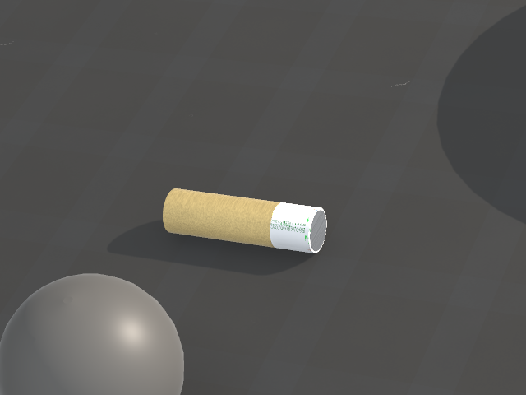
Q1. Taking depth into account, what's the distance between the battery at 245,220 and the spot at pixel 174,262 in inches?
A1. 1.4 inches

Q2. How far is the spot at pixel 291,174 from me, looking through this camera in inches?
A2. 30.0 inches

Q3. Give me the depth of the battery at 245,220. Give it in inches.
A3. 28.4 inches

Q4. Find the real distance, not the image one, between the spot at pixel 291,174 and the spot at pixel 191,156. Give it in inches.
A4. 1.9 inches

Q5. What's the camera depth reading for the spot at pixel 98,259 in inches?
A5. 29.2 inches

